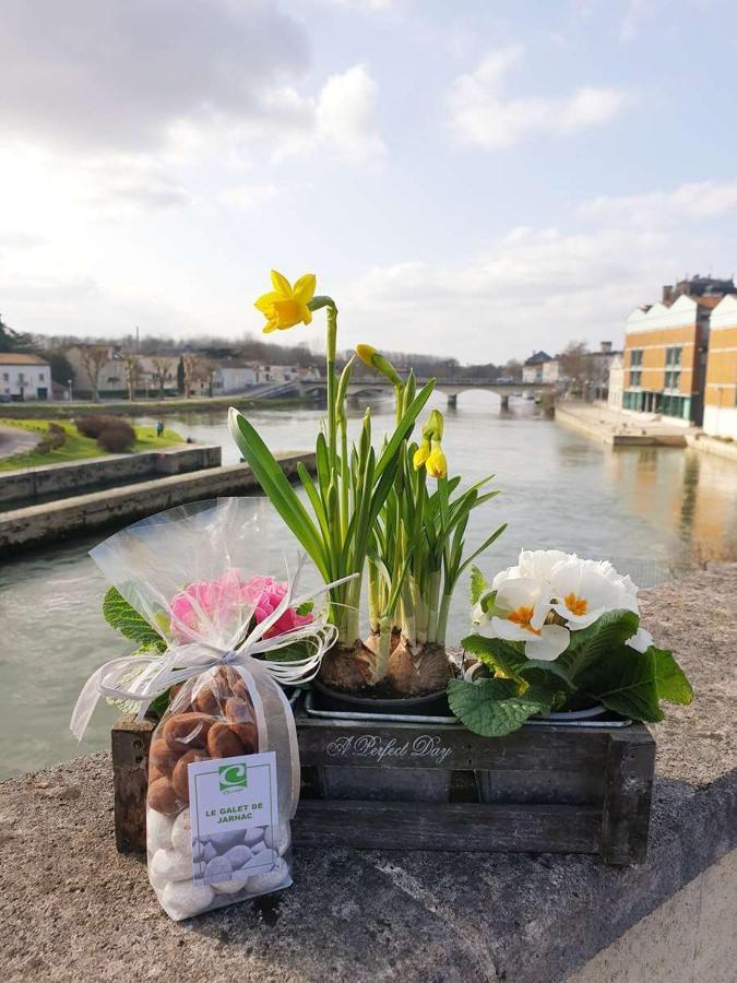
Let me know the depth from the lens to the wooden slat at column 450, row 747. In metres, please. 0.700 metres
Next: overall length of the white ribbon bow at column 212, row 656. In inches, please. 7.3 inches
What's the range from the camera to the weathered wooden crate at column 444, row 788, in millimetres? 722 millimetres
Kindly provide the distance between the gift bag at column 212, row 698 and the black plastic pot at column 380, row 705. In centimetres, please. 10.8 centimetres
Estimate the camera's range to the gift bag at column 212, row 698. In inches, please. 27.2 inches
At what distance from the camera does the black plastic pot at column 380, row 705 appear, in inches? 28.6 inches
